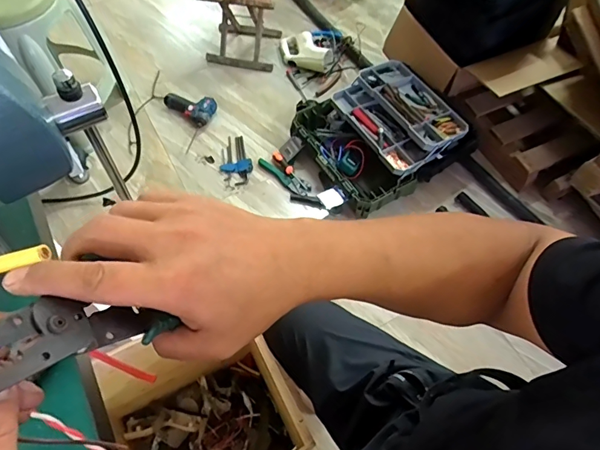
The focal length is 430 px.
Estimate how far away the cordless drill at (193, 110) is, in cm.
159.2
